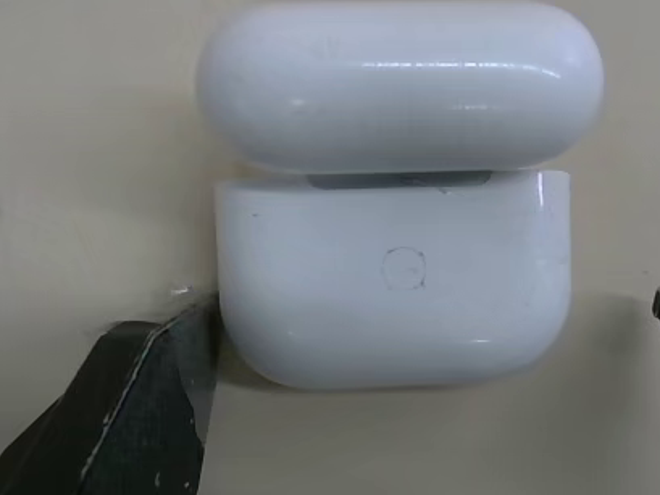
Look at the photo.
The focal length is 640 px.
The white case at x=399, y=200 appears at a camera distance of 8.4 cm.
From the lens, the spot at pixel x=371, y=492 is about 10.4 cm away.
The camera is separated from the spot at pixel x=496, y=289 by 8.3 cm.
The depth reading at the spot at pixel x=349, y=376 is 8.6 cm.
